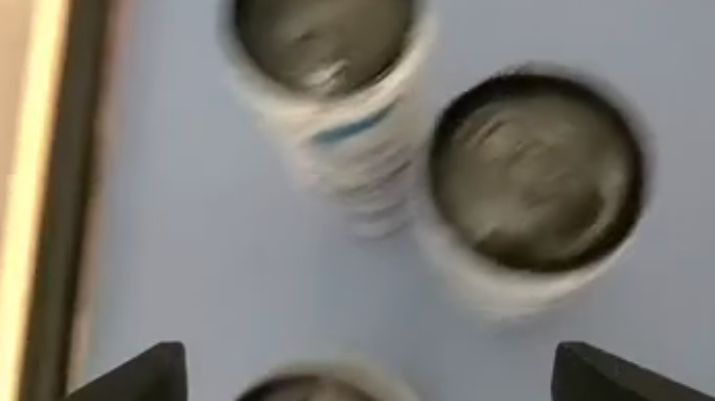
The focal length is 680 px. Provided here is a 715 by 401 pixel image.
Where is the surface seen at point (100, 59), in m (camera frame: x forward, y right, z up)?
(0.353, -0.136, 0.075)

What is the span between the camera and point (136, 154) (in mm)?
344

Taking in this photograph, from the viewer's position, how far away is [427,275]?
0.314 meters

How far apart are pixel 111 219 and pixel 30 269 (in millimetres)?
46

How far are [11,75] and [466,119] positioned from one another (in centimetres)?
140.1

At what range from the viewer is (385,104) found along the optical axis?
0.180 meters

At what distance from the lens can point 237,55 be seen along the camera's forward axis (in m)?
0.181

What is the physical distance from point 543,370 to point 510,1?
7.19 inches

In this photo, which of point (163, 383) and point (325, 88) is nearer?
point (163, 383)

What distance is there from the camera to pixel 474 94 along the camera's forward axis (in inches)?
6.83

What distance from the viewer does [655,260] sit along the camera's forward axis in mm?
308

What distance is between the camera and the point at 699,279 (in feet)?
0.997

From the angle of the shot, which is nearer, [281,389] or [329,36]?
[281,389]

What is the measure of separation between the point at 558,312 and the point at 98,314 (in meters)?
0.218

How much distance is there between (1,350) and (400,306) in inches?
7.64

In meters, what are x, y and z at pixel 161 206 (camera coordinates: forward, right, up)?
(0.335, -0.100, -0.003)

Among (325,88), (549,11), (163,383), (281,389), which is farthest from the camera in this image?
(549,11)

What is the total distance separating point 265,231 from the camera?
12.88 inches

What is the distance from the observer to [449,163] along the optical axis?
0.169 meters

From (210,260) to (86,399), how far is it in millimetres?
249

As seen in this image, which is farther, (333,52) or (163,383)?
(333,52)

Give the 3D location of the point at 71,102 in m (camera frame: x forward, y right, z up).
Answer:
(0.341, -0.148, 0.050)

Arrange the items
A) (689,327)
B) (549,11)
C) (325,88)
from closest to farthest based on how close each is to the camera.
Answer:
(325,88), (689,327), (549,11)
